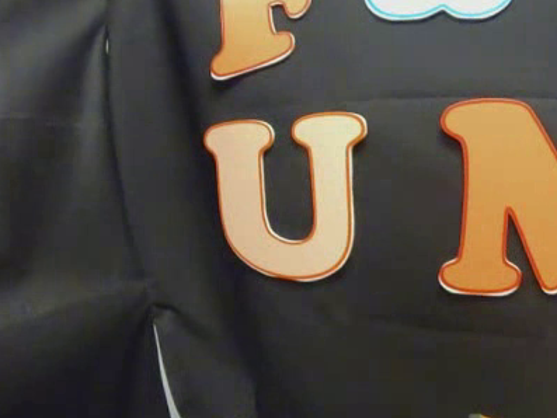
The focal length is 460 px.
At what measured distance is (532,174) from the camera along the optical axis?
0.533 m

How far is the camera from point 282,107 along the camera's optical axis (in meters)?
0.769

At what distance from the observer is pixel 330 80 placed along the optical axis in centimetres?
71.3

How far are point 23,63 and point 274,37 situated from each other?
50.7 centimetres

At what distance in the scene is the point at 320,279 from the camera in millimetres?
750

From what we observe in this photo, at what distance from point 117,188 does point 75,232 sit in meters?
0.167

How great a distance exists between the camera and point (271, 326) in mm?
823

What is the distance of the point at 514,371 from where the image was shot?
0.558 m

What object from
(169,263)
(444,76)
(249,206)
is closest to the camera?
(444,76)

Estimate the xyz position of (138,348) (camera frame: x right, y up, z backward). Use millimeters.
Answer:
(-328, -349, -940)

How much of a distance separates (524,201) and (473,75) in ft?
0.724

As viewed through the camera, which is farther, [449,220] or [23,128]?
[23,128]

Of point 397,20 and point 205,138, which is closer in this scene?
point 397,20

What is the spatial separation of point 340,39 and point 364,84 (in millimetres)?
107

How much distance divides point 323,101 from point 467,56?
0.249m

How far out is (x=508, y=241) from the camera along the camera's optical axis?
560 millimetres

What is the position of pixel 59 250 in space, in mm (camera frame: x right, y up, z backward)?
(-428, -82, -795)

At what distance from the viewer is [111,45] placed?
38.33 inches

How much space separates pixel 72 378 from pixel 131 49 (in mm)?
817

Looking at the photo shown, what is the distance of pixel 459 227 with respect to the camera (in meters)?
0.603

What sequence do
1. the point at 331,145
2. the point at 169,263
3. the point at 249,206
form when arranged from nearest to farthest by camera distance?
the point at 331,145 < the point at 249,206 < the point at 169,263

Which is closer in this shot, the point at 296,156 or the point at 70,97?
the point at 296,156

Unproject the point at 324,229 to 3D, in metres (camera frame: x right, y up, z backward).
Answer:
(0.076, -0.038, -0.732)
